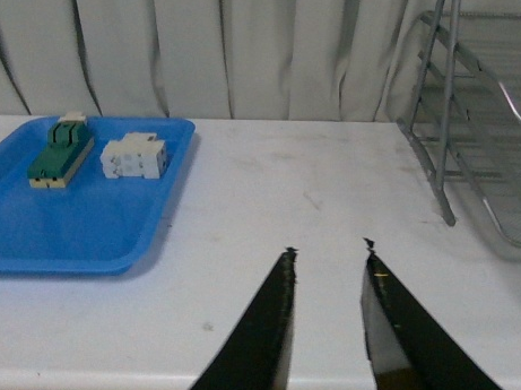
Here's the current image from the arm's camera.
A gripper closing on the green-and-cream switch block needs an opening of about 2.1 in.
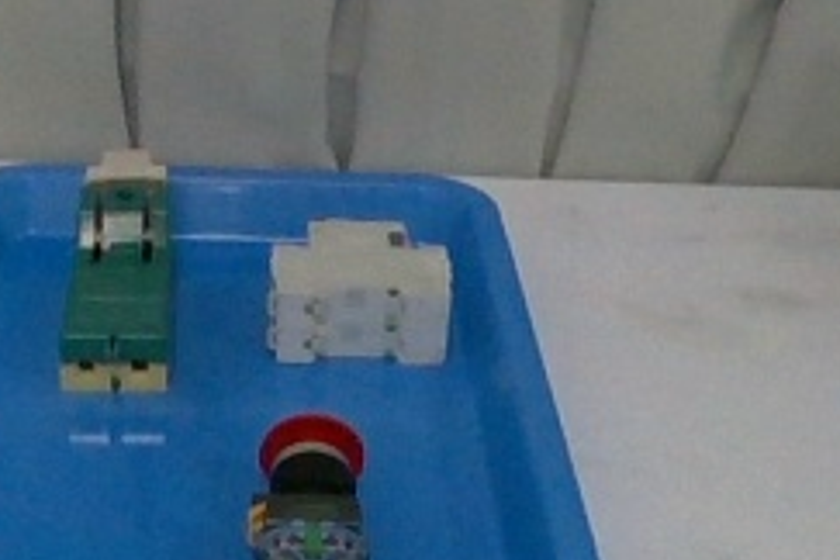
A gripper closing on the white boxy component needs an opening of about 3.0 in.
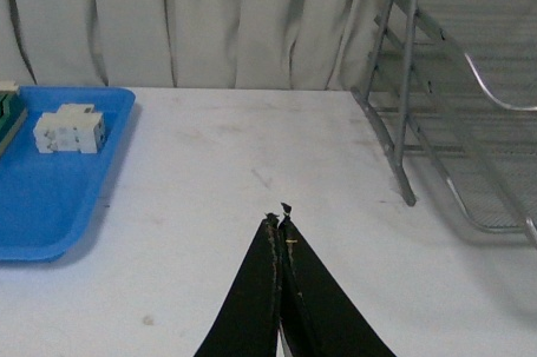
A gripper closing on the white component needs an opening of about 3.3 in.
